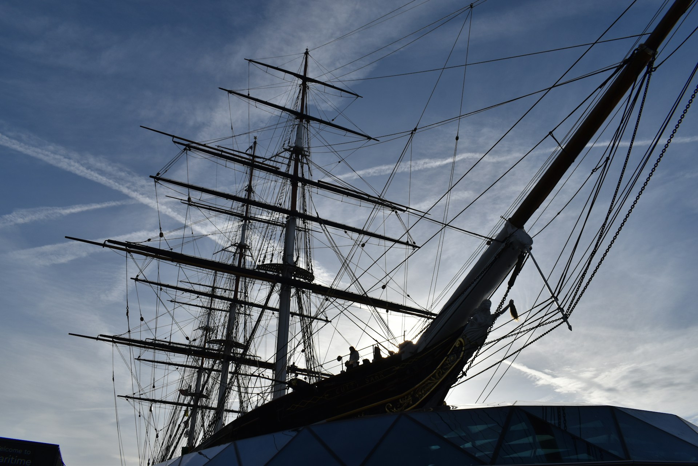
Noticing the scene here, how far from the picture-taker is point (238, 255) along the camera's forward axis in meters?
40.0

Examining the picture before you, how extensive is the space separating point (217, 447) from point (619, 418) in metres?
6.09

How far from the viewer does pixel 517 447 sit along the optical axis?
21.2 ft

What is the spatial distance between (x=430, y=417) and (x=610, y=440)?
2.17 meters

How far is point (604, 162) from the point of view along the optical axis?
387 inches

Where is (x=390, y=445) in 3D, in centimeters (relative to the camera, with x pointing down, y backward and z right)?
(262, -666, 51)

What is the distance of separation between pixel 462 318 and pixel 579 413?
5.29 meters

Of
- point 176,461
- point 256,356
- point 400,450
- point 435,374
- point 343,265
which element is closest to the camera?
point 400,450

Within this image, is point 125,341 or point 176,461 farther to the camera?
point 125,341

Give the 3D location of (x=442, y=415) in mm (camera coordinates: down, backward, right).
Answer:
(2400, -7129, 1240)

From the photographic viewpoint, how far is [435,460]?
634cm

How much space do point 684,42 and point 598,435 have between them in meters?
6.38

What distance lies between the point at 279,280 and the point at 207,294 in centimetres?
1612

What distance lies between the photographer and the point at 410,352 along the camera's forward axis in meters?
13.0

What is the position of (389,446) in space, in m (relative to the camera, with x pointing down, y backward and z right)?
(2.62, -6.65, 0.50)

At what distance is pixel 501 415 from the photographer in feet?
22.9

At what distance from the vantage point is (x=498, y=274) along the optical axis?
38.9 feet

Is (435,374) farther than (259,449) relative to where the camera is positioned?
Yes

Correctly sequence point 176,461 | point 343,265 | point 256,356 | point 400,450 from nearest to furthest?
point 400,450 → point 176,461 → point 343,265 → point 256,356

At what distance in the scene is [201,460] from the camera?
8.52 meters

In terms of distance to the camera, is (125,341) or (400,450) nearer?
(400,450)

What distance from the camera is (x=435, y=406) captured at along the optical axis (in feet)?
39.1

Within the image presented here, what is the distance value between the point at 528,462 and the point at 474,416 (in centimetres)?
96
